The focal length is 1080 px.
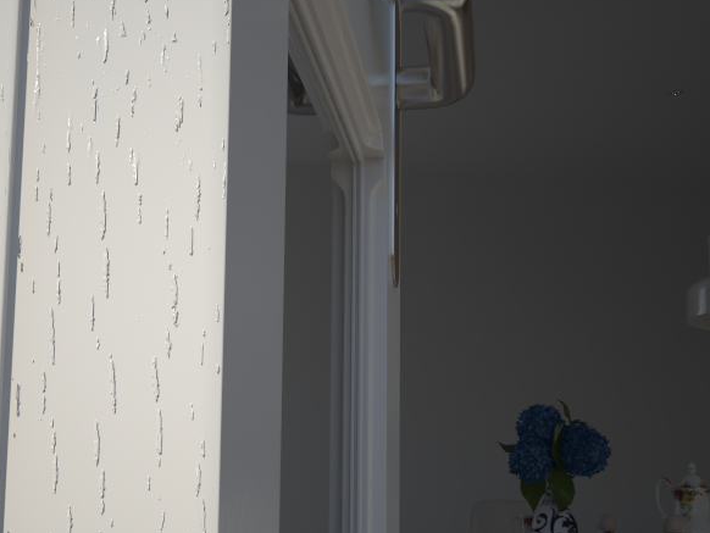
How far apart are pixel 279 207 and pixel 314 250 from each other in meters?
5.28

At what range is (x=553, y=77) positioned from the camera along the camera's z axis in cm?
468

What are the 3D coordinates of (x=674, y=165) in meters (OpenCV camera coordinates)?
(1.65, -0.51, 5.82)

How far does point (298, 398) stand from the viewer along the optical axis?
17.9 feet

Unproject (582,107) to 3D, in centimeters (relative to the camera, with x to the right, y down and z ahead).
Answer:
(101, -70, 503)

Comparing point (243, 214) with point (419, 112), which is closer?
point (243, 214)

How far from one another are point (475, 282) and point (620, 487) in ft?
4.33

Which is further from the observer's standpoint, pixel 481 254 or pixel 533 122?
pixel 481 254

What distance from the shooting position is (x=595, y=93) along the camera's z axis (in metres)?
4.86

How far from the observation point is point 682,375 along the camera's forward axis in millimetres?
5947

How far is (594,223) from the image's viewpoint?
6027 mm

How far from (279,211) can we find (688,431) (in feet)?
19.3

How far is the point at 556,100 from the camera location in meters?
4.94

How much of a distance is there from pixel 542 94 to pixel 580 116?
0.34 meters

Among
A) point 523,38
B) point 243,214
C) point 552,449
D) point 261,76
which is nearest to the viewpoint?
point 243,214

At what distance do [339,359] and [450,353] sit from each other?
501 centimetres

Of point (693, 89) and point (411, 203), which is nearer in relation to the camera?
point (693, 89)

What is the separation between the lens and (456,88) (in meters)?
0.78

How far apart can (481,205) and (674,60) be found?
1.58 m

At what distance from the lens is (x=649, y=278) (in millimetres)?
6027

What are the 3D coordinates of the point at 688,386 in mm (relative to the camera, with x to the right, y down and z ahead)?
(1790, 649, 5940)

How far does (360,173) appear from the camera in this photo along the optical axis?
0.74 m

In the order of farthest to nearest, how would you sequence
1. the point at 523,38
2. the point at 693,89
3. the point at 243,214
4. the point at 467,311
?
the point at 467,311 → the point at 693,89 → the point at 523,38 → the point at 243,214
